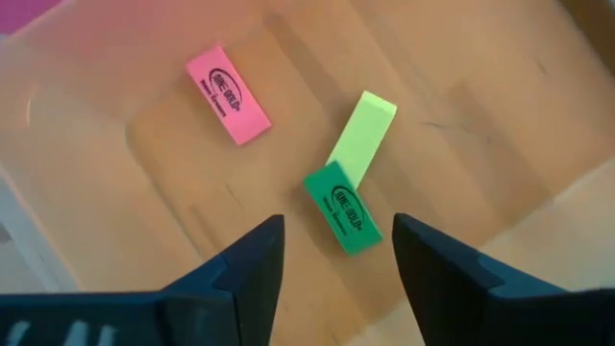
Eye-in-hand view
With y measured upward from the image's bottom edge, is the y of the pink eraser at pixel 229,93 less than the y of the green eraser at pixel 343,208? No.
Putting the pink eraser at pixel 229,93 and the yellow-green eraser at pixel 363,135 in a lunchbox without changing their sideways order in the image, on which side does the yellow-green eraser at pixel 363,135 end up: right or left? Right.
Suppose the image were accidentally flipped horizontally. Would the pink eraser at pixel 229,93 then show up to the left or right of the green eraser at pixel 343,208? Right.
